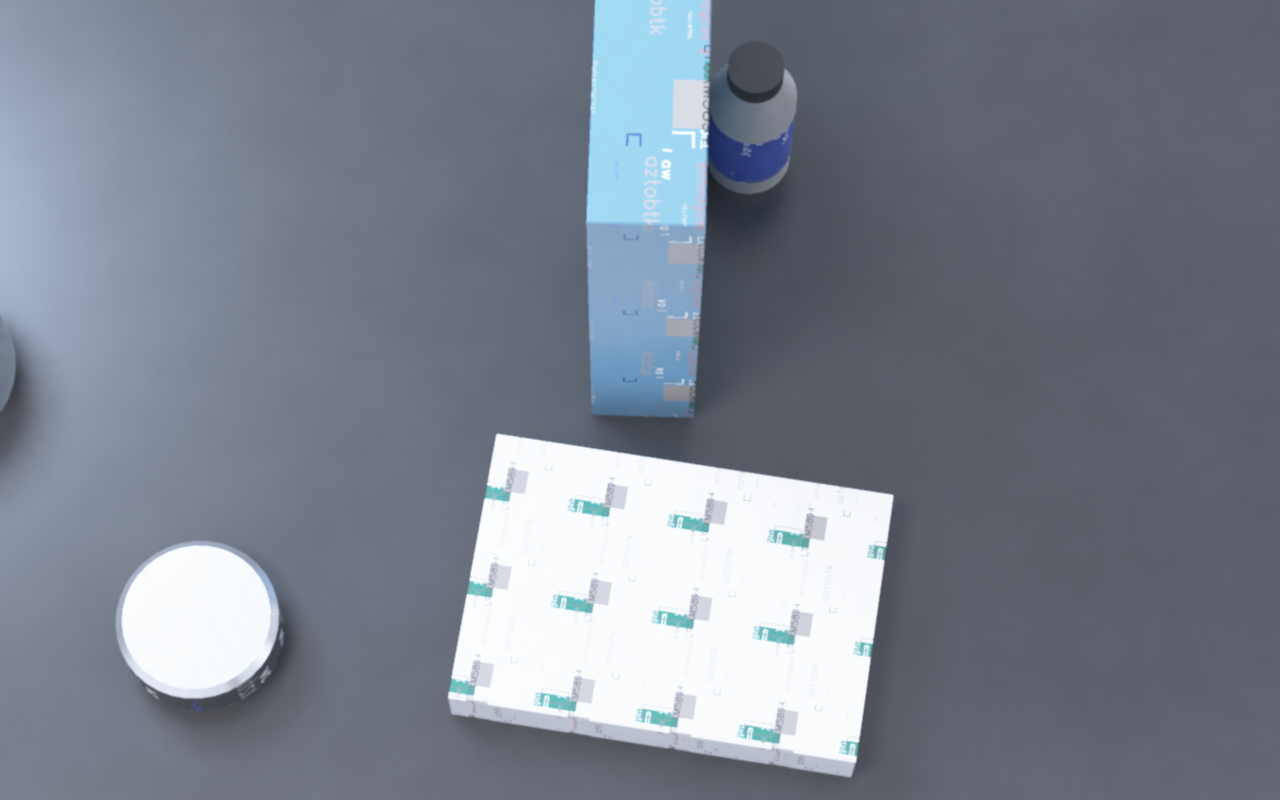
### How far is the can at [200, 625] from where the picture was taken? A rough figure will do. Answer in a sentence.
Measured from the camera, the can at [200, 625] is 168 cm away.

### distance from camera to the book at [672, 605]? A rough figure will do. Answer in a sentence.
The distance from the camera to the book at [672, 605] is 168 cm.

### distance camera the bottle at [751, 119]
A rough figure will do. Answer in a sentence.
The camera's distance to the bottle at [751, 119] comes out to 171 cm.

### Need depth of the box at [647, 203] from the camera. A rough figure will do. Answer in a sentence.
The box at [647, 203] sits 150 cm from the camera.

